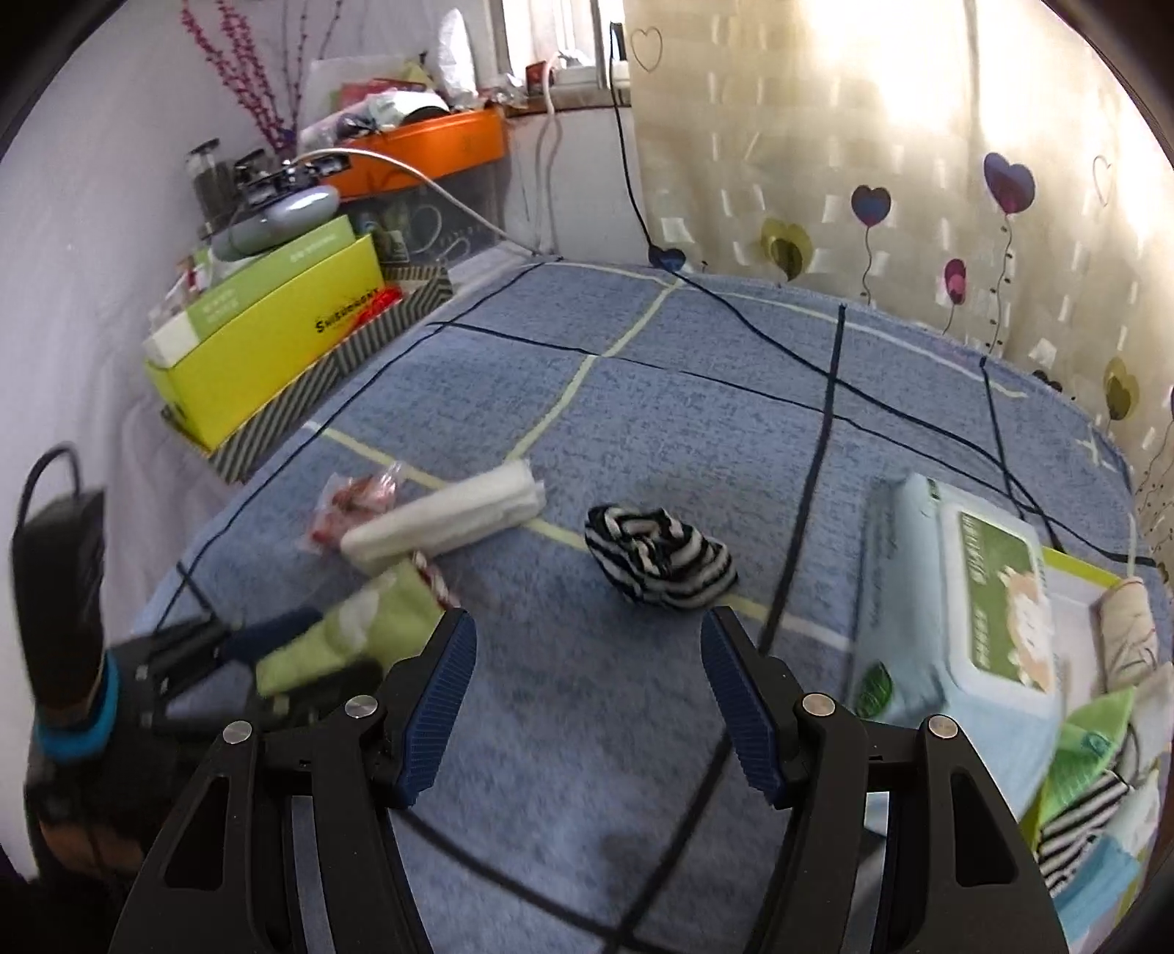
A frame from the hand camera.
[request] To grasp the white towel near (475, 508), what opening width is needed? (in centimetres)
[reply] 2.9 cm.
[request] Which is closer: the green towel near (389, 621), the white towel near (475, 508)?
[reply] The green towel.
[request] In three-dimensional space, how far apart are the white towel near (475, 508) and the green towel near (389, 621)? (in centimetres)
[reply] 6.8 cm.
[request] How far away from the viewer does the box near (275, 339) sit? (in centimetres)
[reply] 34.7 cm.
